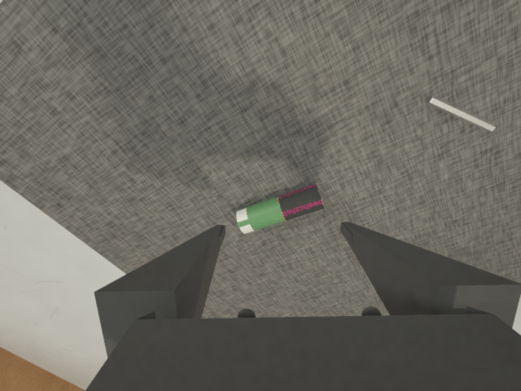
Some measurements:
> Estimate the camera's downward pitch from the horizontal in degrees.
57
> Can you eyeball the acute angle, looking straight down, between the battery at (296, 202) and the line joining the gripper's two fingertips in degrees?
21
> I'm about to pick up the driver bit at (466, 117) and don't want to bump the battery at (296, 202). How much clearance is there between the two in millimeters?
92
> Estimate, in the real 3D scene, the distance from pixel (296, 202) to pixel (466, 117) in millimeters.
130
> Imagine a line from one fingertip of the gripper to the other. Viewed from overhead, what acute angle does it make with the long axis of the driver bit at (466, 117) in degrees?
23
